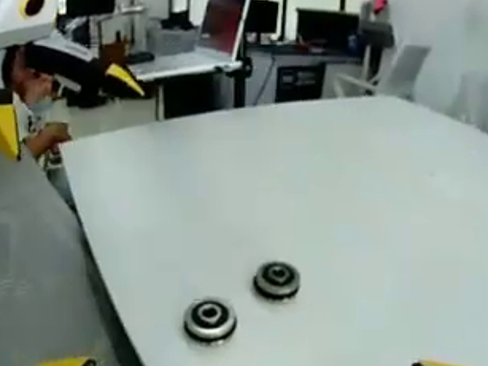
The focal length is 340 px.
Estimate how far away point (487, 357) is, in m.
0.244
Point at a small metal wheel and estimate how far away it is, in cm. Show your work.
Location: (210, 320)
Endpoints: (185, 321), (236, 321)
Apparent size = 236 - 185 = 51 px
Physical size ≈ 4.1 cm
Depth = focal length × physical size / apparent size = 340 × 4.1 / 51 = 27.3 cm
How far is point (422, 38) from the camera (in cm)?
214.0
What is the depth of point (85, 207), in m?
0.413
